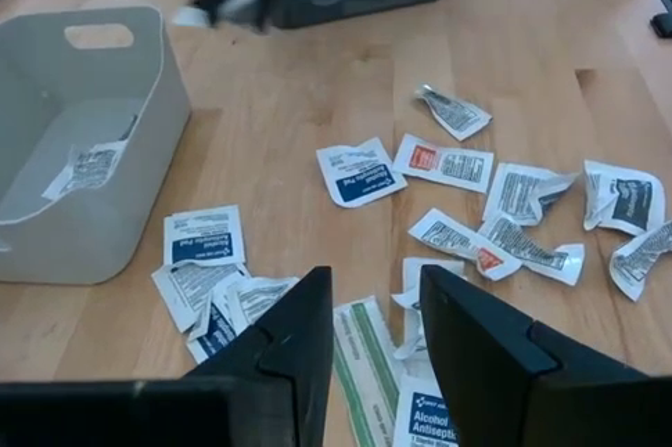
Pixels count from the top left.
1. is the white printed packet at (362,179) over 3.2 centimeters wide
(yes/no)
yes
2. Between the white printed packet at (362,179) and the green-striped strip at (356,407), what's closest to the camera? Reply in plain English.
The green-striped strip is closer to the camera.
